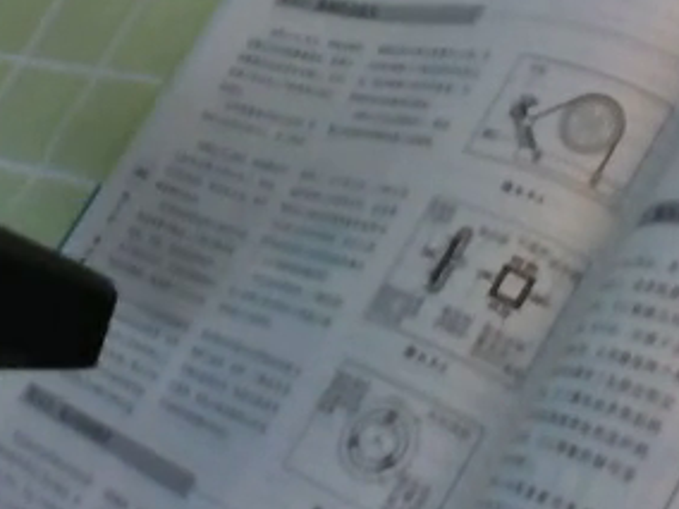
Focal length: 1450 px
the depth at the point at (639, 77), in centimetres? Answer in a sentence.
The camera is separated from the point at (639, 77) by 33 cm.
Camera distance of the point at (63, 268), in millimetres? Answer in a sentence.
The point at (63, 268) lies at roughly 336 mm from the camera.
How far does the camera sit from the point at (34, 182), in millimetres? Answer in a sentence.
The point at (34, 182) has a depth from the camera of 482 mm.
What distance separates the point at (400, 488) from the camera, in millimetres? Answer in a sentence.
In this image, the depth of the point at (400, 488) is roughly 308 mm.
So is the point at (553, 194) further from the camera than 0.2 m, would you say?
Yes.
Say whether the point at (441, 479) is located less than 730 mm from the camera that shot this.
Yes.
